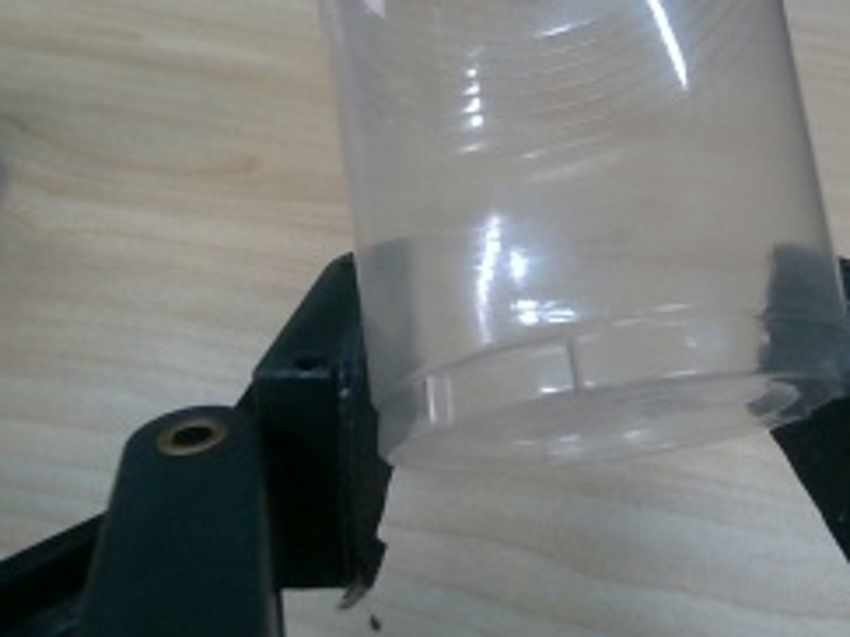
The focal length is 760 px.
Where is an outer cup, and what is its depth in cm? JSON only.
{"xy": [603, 302], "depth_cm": 6.9}
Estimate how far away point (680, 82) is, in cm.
7.3
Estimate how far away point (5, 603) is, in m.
0.062
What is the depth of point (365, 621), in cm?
16.4
